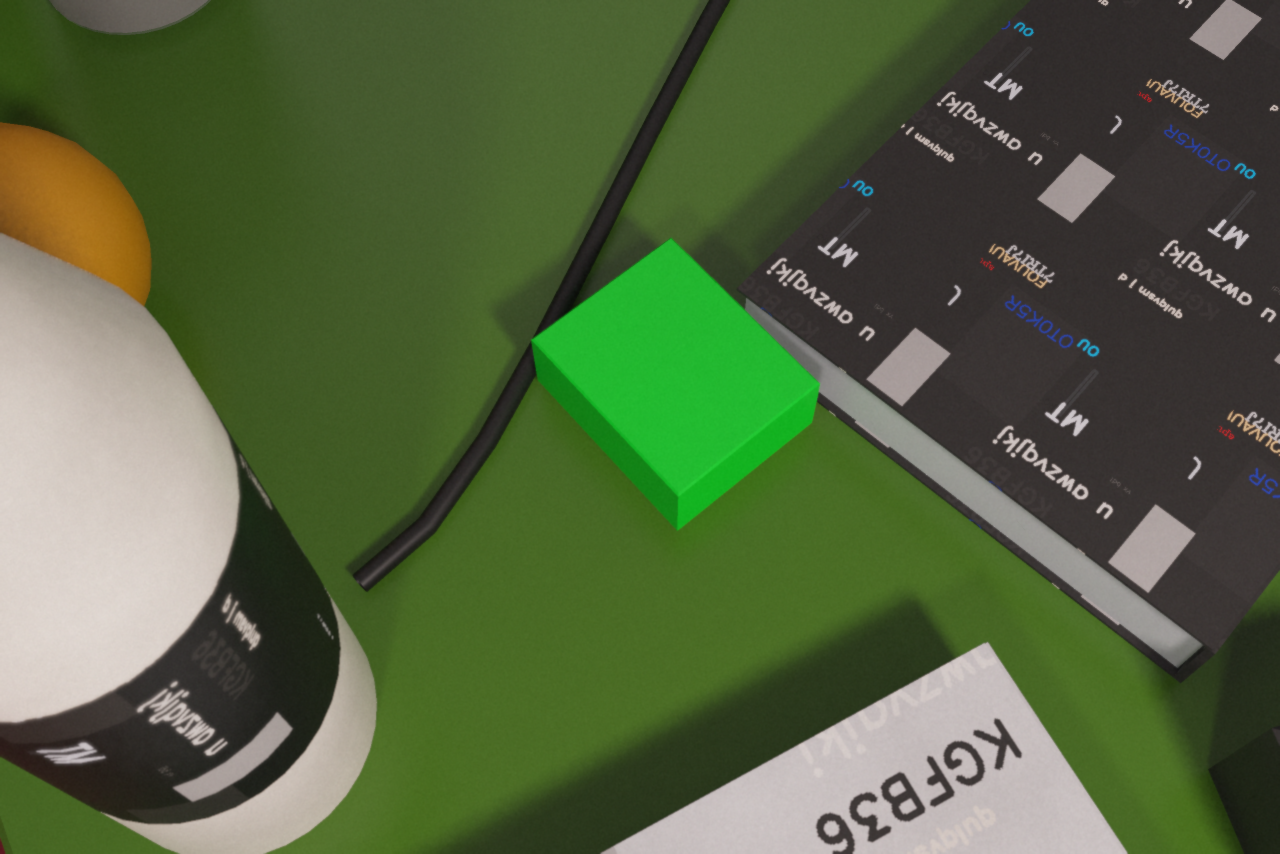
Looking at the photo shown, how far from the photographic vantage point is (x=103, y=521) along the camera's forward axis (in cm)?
17.8

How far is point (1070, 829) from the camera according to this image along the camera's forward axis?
28.0 cm

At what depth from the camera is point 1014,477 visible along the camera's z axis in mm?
313

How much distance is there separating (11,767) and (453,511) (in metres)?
0.108

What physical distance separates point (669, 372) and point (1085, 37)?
14.0 centimetres

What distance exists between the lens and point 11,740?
0.684 ft

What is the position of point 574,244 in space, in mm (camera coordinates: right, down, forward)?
(-16, -46, 367)

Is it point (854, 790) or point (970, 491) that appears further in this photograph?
point (970, 491)

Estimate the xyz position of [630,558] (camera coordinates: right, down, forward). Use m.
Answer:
(-0.002, 0.030, 0.331)

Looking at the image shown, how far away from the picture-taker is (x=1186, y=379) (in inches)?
12.71

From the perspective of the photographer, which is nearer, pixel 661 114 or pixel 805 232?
pixel 805 232

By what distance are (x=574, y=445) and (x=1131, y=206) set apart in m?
0.142

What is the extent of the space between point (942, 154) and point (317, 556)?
0.573 feet

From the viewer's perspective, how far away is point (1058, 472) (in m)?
0.314

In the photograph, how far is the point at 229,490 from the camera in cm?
20.9

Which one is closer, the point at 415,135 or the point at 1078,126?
the point at 1078,126

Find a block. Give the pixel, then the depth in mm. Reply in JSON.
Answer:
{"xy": [675, 381], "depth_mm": 326}

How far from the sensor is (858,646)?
0.321m
